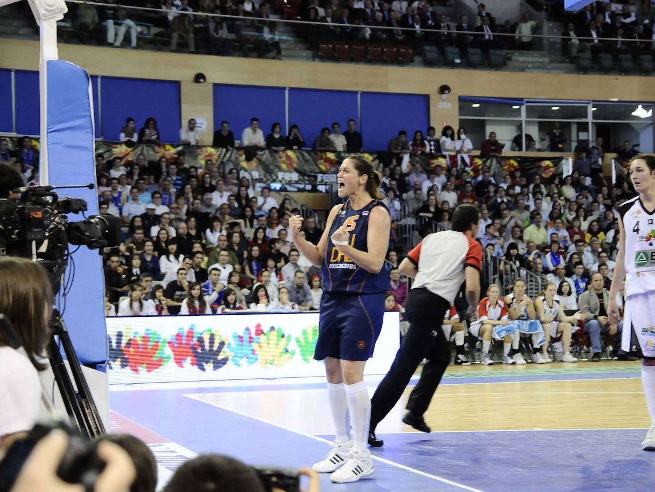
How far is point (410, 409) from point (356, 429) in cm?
125

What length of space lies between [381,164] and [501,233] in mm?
3283

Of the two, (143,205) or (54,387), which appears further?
(143,205)

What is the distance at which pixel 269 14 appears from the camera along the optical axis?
21.5m

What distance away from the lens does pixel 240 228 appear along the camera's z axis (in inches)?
622

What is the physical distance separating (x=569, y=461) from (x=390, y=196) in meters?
13.4

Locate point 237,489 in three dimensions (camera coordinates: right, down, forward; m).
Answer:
(-0.14, 0.38, 1.31)

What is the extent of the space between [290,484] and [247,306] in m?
12.2

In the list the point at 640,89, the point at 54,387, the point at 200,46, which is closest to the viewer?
the point at 54,387

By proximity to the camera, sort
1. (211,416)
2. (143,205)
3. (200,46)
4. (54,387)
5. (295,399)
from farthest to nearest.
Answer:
(200,46) > (143,205) > (295,399) > (211,416) > (54,387)

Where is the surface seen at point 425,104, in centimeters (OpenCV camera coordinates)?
(273, -394, 2322)

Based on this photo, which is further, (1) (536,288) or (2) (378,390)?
(1) (536,288)

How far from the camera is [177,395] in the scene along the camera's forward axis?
9.96m

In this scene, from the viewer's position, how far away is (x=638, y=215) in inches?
245

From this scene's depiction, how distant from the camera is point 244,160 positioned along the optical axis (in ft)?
60.8

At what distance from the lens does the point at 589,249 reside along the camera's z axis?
1806 centimetres

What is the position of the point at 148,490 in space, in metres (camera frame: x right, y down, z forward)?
(-0.31, 0.42, 1.44)

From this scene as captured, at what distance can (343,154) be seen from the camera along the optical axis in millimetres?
19811

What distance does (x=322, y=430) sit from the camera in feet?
23.2

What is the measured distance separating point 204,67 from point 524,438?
16142mm

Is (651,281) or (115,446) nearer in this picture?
(115,446)

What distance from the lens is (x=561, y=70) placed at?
2362 centimetres

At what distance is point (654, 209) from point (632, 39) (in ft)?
63.4
